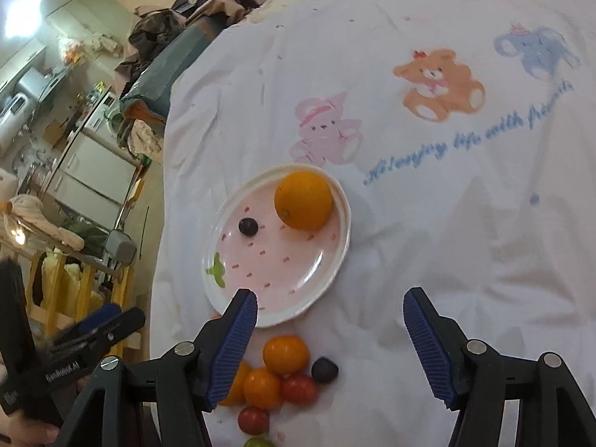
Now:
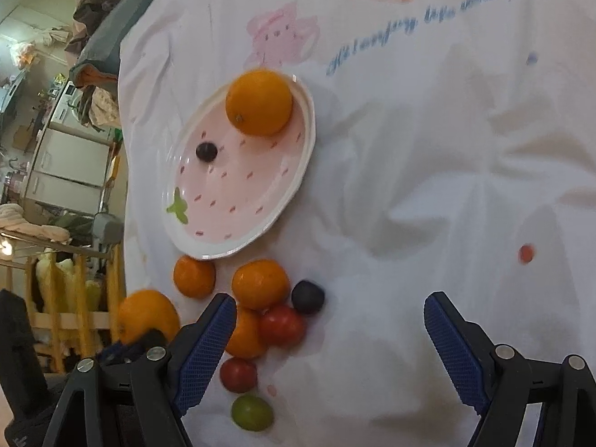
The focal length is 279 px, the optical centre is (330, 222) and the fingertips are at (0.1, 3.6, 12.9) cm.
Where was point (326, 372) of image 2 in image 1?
[330, 428]
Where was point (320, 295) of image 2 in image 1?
[334, 370]
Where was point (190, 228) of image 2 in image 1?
[226, 293]
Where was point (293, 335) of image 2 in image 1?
[308, 397]
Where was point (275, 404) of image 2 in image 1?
out of view
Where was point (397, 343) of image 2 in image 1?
[392, 414]
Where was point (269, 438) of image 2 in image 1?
out of view
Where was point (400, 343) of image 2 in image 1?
[394, 415]
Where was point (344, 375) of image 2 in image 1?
[345, 432]
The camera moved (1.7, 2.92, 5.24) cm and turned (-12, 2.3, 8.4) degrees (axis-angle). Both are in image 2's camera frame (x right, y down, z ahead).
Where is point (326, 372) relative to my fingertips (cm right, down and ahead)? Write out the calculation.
Match in image 1: (330, 428)
Lens distortion: too large to triangulate
Depth by eye: about 16.1 cm
Right of the camera: about -0.2 cm
Down from the camera: about 9.7 cm
Offset = (right, down, depth) - fingertips = (-0.2, 9.7, 16.1) - (0.1, 3.6, 12.9) = (-0.3, 6.1, 3.2) cm
Between the fingers? no
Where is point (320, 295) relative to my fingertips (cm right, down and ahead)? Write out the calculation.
Match in image 1: (334, 370)
Lens distortion: too large to triangulate
Depth by eye: about 18.8 cm
Right of the camera = (x - centre x) * depth / focal length = (320 - 330) * 18.8 / 279 = -0.7 cm
Down from the camera = (y - centre y) * depth / focal length = (295 - 222) * 18.8 / 279 = 4.9 cm
Offset = (right, down, depth) - fingertips = (-0.7, 4.9, 18.8) - (0.1, 3.6, 12.9) = (-0.8, 1.3, 5.9) cm
Between the fingers? no
